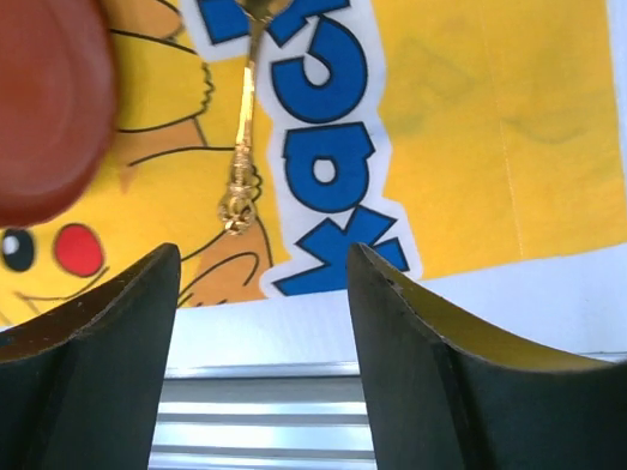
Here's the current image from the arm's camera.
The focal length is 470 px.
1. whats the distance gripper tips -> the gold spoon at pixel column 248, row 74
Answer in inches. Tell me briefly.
4.1 in away.
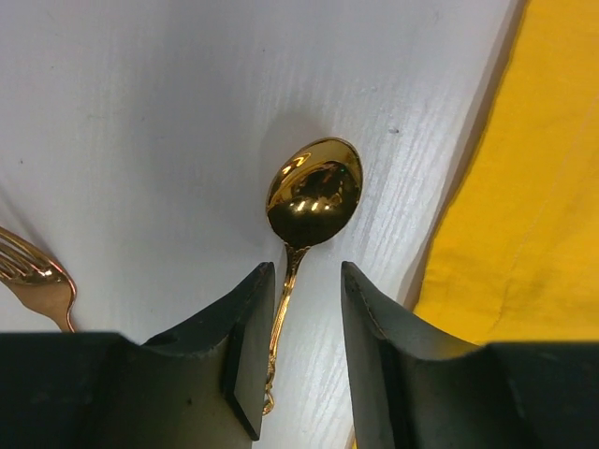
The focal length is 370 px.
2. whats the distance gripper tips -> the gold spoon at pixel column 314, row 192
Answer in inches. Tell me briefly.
1.4 in away.
